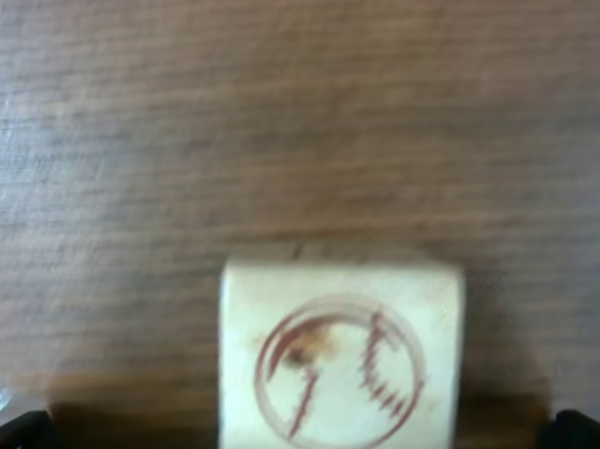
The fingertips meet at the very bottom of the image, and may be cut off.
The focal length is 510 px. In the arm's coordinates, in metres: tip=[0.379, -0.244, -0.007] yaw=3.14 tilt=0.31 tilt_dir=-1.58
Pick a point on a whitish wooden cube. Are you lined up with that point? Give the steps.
Whitish wooden cube: pixel (341, 314)
Going straight down, the gripper lands at: (301, 428)
Offset right in the image ~ 0.005 m
Offset up in the image ~ 0.030 m
Image right, in the arm's axes = (cos(yaw), sin(yaw)) = (cos(3.14), sin(3.14)) = (-1.000, 0.002)
Image up, in the arm's axes = (-sin(yaw), cos(yaw)) = (-0.002, -1.000)
Move = offset right * image right + offset up * image up = 0.005 * (-1.000, 0.002) + 0.030 * (-0.002, -1.000) = (-0.005, -0.030) m
Target = tip + move = (0.379, -0.244) + (-0.005, -0.030) = (0.374, -0.274) m
Distance to move = sqrt((-0.005)**2 + (-0.030)**2) = 0.030 m
Lined up (within 0.02 m)? 0.030 >= 0.02, so no
